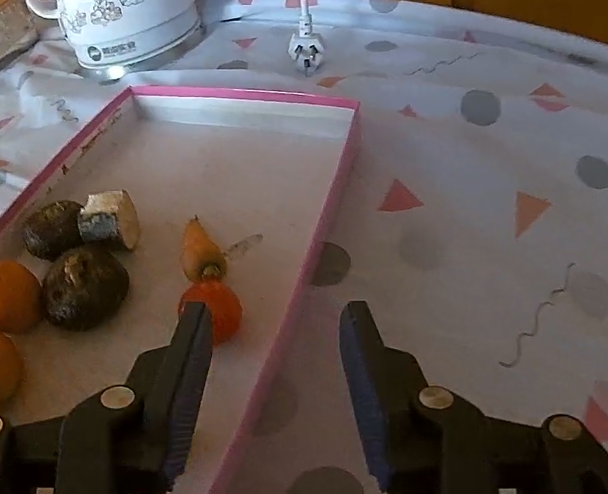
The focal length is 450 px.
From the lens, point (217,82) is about 34 cm away.
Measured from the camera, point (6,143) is 34 cm away.
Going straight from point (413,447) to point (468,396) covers 12 cm.
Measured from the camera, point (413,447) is 8 cm away.
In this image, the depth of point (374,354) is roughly 10 cm.
